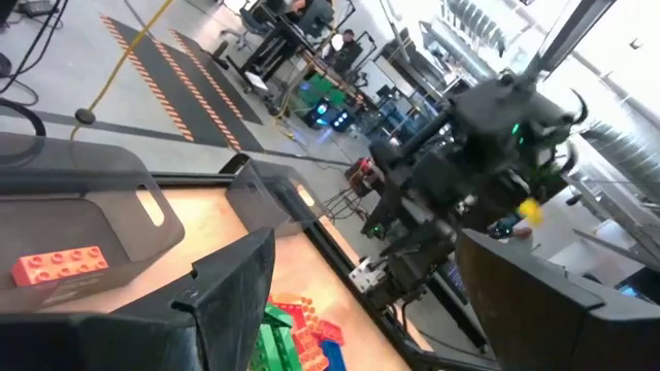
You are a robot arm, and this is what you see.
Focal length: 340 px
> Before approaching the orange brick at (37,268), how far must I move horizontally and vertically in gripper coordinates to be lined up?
You'd move 272 mm to the left and 111 mm down.
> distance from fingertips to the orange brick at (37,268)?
Close to 332 mm.
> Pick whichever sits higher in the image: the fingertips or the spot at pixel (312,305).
In the image, the fingertips appear higher than the spot at pixel (312,305).
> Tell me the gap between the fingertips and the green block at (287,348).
Around 377 mm to the green block at (287,348).
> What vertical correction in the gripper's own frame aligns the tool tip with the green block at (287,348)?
The up/down move of the end effector in its own frame that lines it up with the green block at (287,348) is 285 mm down.
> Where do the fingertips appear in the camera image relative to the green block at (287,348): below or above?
The fingertips appear above the green block at (287,348) in the camera image.
